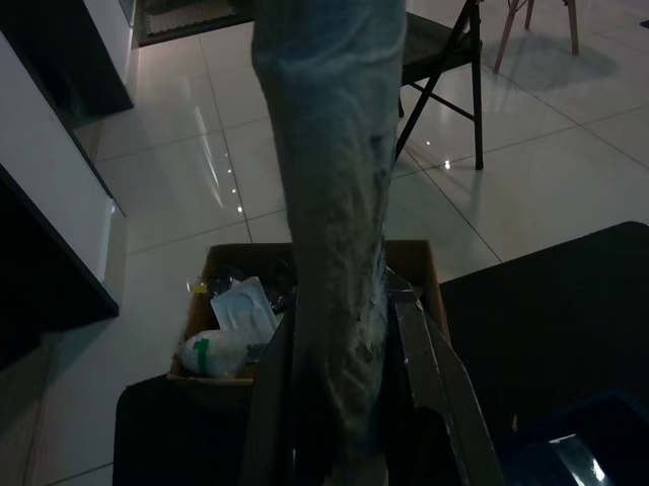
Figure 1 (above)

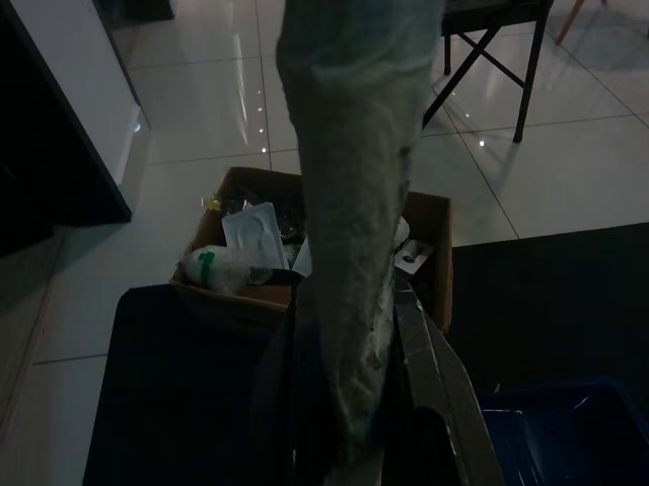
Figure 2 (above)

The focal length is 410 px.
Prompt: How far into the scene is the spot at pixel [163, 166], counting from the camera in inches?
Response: Roughly 39.8 inches from the viewpoint.

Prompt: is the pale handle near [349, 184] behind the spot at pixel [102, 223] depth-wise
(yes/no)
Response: No

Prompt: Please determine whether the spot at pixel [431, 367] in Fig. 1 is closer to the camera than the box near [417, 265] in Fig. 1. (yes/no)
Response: Yes

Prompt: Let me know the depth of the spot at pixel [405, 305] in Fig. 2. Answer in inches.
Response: I'd estimate 3.0 inches.

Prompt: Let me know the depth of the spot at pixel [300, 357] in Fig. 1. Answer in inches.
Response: I'd estimate 2.6 inches.

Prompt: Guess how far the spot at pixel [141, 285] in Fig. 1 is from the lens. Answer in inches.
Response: It's about 37.1 inches away.

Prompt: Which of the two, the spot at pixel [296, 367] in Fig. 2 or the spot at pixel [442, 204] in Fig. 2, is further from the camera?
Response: Probably the spot at pixel [442, 204] in Fig. 2.

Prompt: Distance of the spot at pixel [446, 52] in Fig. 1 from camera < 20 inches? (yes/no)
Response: No

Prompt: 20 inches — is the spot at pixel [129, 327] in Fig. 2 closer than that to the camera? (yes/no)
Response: No

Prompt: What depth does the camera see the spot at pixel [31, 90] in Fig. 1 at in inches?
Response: Maybe 33.2 inches.

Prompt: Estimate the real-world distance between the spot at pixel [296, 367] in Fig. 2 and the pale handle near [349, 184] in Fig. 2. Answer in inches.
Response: That's roughly 1.2 inches.

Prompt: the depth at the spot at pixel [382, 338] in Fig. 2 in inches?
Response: Roughly 2.5 inches.

